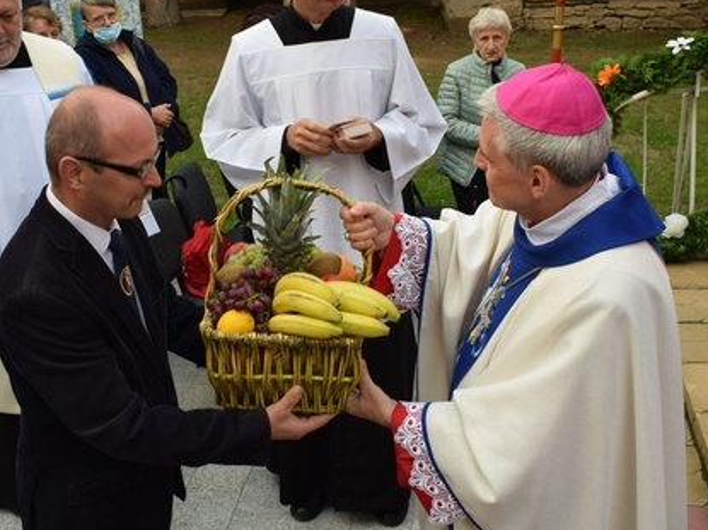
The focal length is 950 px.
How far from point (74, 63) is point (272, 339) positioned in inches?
81.9

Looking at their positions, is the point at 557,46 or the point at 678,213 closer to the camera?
the point at 557,46

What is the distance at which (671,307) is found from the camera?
7.40 ft

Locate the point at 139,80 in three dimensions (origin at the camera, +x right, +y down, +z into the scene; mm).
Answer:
(-1355, -1160, 5944)

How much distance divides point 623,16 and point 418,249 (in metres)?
12.0

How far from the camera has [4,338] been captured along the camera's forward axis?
2.27 metres

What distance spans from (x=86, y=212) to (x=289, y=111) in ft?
5.85

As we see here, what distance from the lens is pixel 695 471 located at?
170 inches

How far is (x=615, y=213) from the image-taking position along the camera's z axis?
2.24 m

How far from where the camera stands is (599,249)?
2.22 metres

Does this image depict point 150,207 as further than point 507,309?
Yes

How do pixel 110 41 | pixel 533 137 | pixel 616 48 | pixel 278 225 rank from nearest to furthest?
1. pixel 533 137
2. pixel 278 225
3. pixel 110 41
4. pixel 616 48

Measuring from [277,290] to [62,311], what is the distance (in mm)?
541

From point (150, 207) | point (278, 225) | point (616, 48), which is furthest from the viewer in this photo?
point (616, 48)

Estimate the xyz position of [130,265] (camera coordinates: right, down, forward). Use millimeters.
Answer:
(-632, 0, 2659)

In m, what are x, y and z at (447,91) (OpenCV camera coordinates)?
(0.58, -1.08, 5.95)

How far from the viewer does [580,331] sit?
216cm

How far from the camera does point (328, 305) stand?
90.4 inches

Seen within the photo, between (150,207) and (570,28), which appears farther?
(570,28)

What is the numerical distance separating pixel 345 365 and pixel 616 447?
2.19 ft

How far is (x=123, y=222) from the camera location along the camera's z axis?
2817 mm

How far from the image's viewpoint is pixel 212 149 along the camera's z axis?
4096 mm

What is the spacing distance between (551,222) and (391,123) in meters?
1.81
